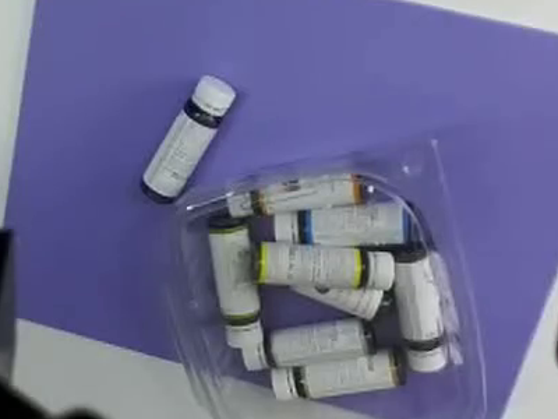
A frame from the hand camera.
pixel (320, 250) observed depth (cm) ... 60.5
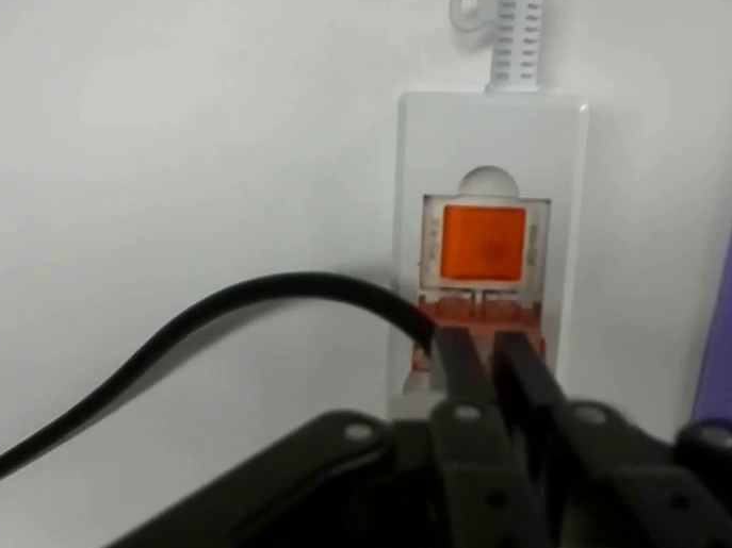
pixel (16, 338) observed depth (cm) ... 27.1
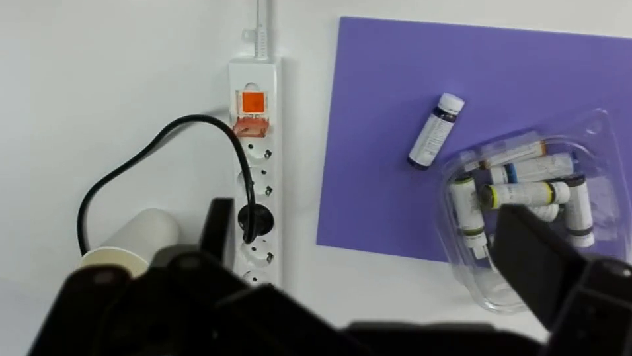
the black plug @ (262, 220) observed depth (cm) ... 52.9
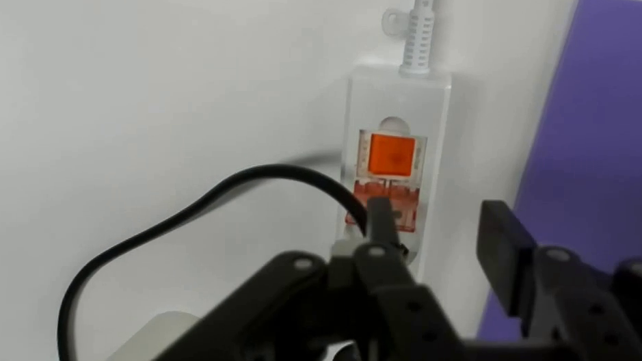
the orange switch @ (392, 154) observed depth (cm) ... 24.9
